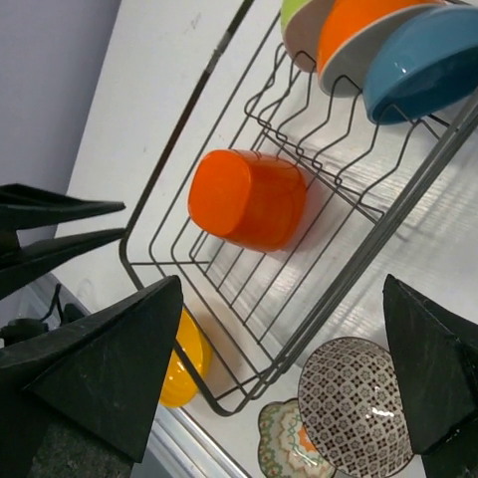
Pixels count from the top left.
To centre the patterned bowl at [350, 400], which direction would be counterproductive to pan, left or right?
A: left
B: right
A
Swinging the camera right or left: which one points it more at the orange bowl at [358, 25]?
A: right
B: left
A
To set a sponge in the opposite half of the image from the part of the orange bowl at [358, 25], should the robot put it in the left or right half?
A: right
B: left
B
